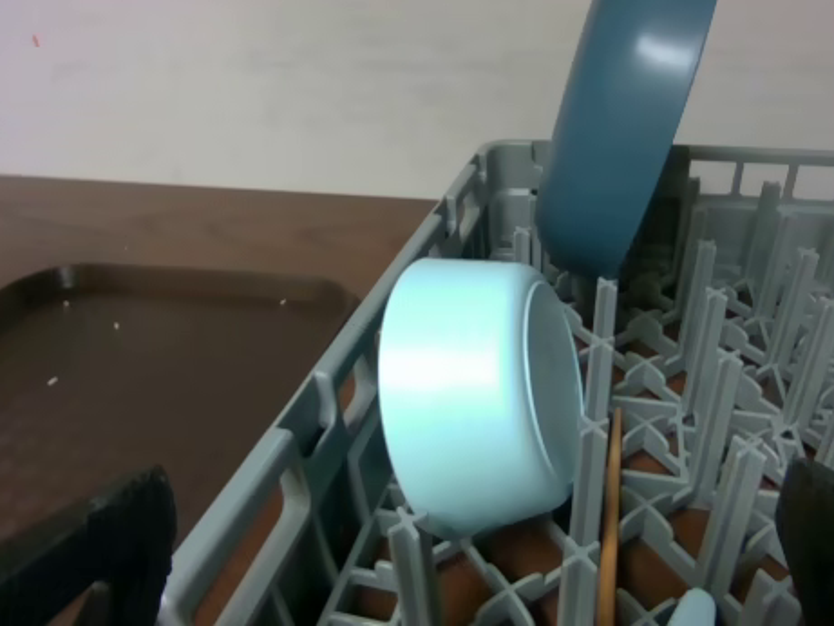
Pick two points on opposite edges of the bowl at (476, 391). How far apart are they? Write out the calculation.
Physical span ≈ 10.4 cm
Opposite edges: (480, 261), (480, 532)
Span in the image = 532 - 261 = 271 px
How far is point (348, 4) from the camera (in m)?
0.557
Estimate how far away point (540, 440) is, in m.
0.207
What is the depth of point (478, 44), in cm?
54.8
